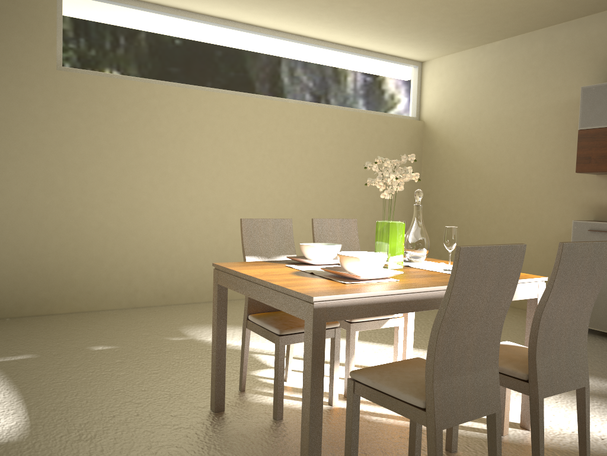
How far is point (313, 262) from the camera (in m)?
2.872
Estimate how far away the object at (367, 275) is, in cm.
243.1
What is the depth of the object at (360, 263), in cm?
242.9
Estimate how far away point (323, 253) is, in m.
2.839
